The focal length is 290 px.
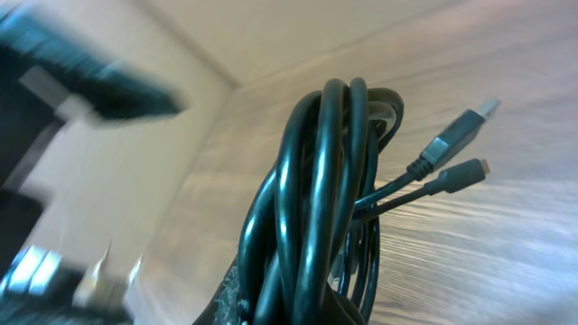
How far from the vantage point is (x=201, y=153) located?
102.6cm

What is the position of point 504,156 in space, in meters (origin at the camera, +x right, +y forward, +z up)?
(0.259, 0.345, 0.005)

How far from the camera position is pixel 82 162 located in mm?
835

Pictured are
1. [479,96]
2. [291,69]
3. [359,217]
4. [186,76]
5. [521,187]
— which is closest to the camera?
[359,217]

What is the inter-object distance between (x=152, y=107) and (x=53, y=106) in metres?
0.068

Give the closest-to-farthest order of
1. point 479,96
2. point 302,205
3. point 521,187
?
point 302,205 → point 521,187 → point 479,96

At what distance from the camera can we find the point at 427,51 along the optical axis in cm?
52.3

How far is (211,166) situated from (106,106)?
2.515 ft

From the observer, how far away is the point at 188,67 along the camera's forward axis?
41.06 inches

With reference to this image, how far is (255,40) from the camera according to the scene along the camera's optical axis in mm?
861

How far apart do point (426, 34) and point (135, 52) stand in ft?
2.813

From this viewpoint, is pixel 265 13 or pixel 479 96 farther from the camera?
pixel 265 13

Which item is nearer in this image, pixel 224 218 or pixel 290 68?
pixel 224 218

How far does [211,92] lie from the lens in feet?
3.588

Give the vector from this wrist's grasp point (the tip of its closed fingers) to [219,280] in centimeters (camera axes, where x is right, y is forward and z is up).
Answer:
(-13.8, 50.1, -20.9)

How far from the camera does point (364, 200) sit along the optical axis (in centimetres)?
12.6

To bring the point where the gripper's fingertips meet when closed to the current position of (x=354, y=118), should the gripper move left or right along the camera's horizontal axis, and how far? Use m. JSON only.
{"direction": "right", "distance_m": 0.017}

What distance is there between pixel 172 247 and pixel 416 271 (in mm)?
672

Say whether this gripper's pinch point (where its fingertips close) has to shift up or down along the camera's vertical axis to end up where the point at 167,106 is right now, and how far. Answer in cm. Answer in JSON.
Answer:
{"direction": "up", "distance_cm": 6.1}

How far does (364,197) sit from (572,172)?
306 millimetres

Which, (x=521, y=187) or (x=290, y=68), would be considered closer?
(x=521, y=187)

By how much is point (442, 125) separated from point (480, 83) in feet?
0.257

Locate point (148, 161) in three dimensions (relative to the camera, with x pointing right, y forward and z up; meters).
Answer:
(-0.447, 0.947, -0.001)

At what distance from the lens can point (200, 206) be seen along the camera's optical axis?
821 millimetres

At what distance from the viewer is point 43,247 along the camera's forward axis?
2.540ft

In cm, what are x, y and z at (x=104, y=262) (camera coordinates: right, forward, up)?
(-53.6, 85.5, -29.9)

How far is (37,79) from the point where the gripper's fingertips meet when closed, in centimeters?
15.5
